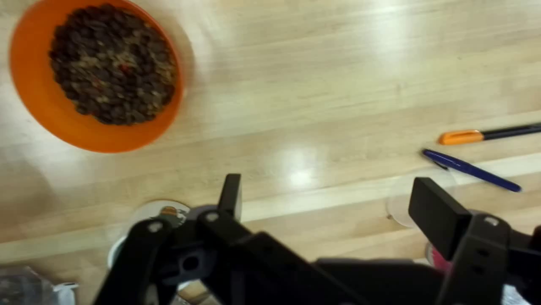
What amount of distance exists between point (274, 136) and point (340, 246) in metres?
0.170

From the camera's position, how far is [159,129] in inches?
10.37

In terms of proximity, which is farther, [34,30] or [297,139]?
[297,139]

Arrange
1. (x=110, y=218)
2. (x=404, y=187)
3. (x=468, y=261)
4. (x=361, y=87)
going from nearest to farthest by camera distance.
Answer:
(x=468, y=261), (x=361, y=87), (x=110, y=218), (x=404, y=187)

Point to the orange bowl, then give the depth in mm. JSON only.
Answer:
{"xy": [96, 139], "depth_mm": 262}

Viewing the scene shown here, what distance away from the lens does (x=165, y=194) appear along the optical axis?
324 millimetres

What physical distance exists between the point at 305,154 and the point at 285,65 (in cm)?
9.2

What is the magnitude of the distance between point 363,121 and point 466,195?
17.0 centimetres

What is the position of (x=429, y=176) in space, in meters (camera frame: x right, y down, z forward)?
(0.178, 0.026, 0.350)

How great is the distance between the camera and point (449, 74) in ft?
0.989

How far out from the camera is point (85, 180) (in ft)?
1.010

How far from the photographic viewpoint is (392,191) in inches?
13.92

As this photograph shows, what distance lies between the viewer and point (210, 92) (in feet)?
0.934

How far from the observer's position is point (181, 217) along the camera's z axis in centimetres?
30.6

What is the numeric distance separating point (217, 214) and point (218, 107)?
0.190 meters

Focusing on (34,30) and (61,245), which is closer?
(34,30)

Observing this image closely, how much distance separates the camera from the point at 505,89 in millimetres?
315

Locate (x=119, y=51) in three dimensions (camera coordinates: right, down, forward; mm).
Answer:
(-119, -80, 244)
